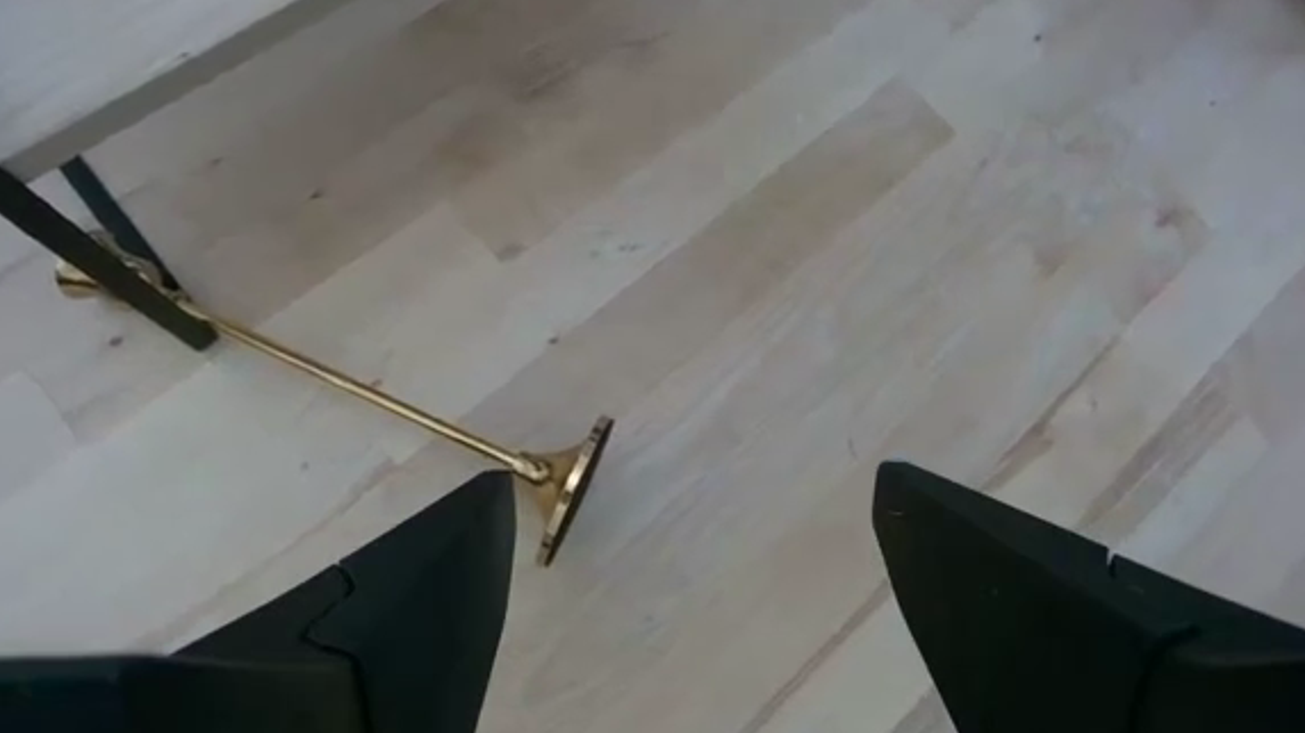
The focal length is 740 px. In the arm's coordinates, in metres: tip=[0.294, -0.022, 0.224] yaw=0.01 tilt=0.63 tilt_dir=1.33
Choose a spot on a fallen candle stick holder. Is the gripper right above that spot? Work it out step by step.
Fallen candle stick holder: pixel (354, 392)
Spot straight below the gripper: (553, 538)
Offset right in the image ≈ -0.093 m
Offset up in the image ≈ 0.065 m
Image right, in the arm's axes = (cos(yaw), sin(yaw)) = (cos(0.01), sin(0.01)) = (1.000, 0.010)
Image up, in the arm's axes = (-sin(yaw), cos(yaw)) = (-0.010, 1.000)
Move = offset right × image right + offset up × image up = -0.093 × (1.000, 0.010) + 0.065 × (-0.010, 1.000) = (-0.094, 0.064) m
Target = tip + move = (0.294, -0.022) + (-0.094, 0.064) = (0.200, 0.042) m
Length of the move = √((-0.094)² + 0.064²) = 0.114 m
Lined up (within 0.02 m)? 0.114 ≥ 0.02, so no
